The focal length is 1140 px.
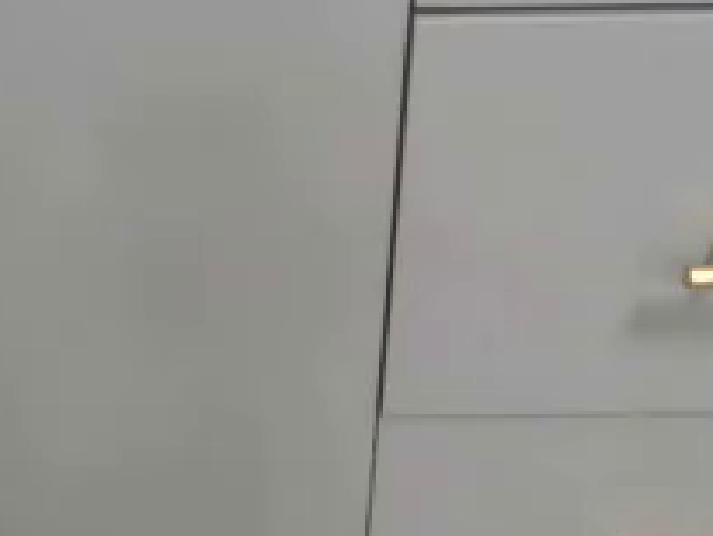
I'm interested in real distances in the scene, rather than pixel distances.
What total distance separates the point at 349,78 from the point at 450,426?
25.1 cm

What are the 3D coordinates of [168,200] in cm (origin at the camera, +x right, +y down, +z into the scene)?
(-9.5, -3.3, 56.9)

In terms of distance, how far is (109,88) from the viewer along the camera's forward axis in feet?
1.728

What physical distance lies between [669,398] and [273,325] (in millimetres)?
254

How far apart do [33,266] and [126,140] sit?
8.7 cm

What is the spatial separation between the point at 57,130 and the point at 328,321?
7.33 inches

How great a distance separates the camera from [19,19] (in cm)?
49.8

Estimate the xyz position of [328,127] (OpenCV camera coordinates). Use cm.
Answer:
(-1.5, -6.6, 55.3)

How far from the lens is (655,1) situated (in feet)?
1.741

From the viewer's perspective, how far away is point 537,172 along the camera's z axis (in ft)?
1.933

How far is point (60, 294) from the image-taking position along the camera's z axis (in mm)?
589

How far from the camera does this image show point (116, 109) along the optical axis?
1.751ft

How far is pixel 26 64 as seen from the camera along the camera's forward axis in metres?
0.512

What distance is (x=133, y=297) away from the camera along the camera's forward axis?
599mm

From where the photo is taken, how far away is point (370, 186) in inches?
22.84

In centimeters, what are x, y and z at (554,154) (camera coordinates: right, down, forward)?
(9.4, -5.4, 58.2)
